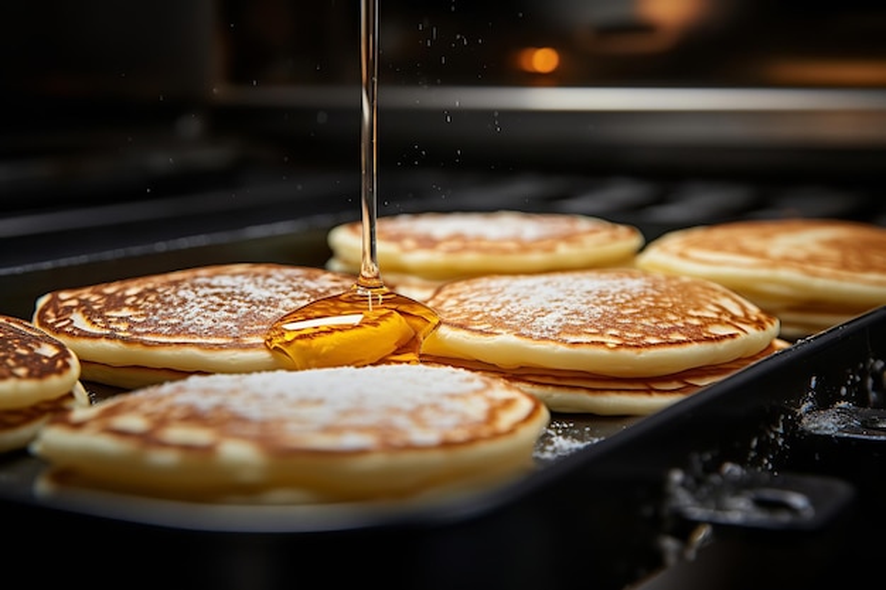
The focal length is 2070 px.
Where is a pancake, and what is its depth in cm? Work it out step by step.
Pixel: (299, 437)
Edge pixels: (31, 450), (545, 425)
Apparent span = sqrt((545 - 31)^2 + (450 - 425)^2) = 515 px
Real span ≈ 10.3 cm
Depth = focal length * real span / apparent span = 2070 * 10.3 / 515 = 41.4 cm
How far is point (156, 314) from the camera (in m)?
0.543
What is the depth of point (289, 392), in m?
0.438
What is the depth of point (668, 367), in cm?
50.8
